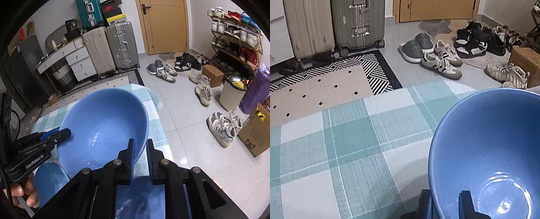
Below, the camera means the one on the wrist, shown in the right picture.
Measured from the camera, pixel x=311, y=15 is 139 cm away.
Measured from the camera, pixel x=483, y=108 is 20 cm away.
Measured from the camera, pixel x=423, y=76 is 146 cm away.
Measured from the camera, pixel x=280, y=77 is 161 cm away.
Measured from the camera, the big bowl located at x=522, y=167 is 20 cm away.
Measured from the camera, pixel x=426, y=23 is 238 cm away.
